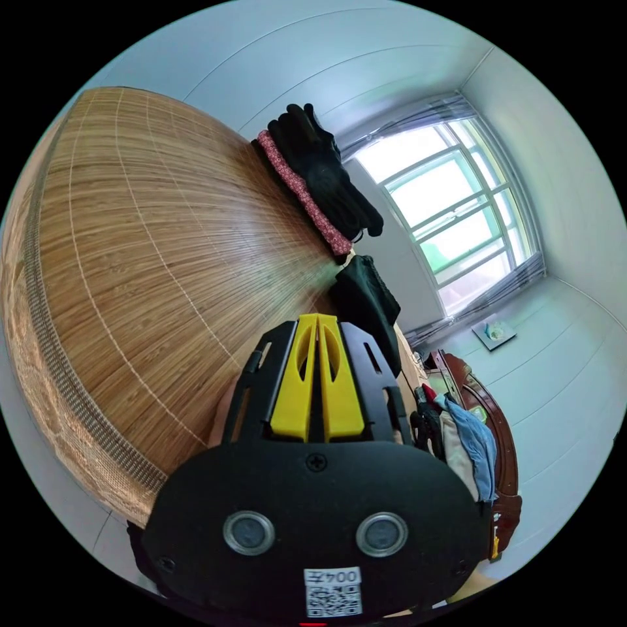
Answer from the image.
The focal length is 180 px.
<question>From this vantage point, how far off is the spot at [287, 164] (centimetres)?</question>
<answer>74.0 cm</answer>
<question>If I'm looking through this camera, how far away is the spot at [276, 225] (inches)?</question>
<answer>20.5 in</answer>
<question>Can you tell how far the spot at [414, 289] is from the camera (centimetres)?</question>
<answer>321.0 cm</answer>
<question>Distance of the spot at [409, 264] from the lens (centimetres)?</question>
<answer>304.3 cm</answer>
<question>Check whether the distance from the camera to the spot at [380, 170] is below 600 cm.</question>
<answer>yes</answer>
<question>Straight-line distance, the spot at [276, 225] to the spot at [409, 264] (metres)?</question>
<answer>3.208 m</answer>
